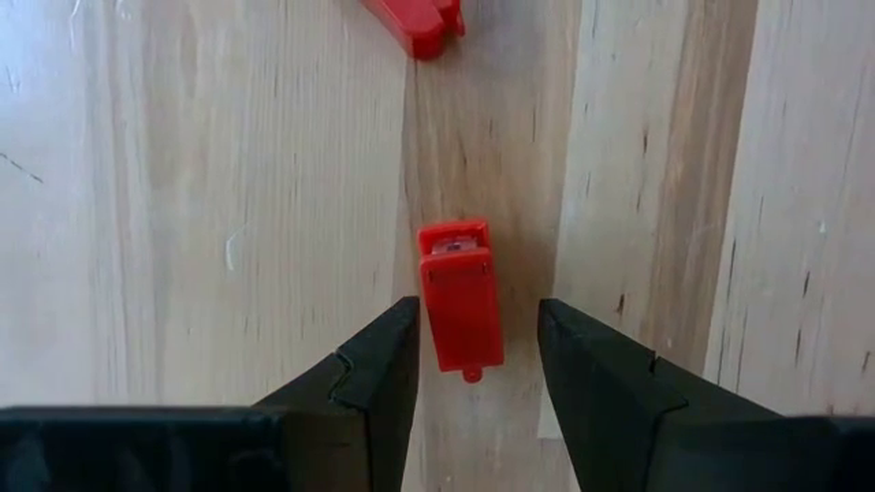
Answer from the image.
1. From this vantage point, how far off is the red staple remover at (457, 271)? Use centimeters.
9.8 centimeters from the camera.
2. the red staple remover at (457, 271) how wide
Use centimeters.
About 1.6 centimeters.
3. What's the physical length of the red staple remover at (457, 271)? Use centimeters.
4.1 centimeters or so.
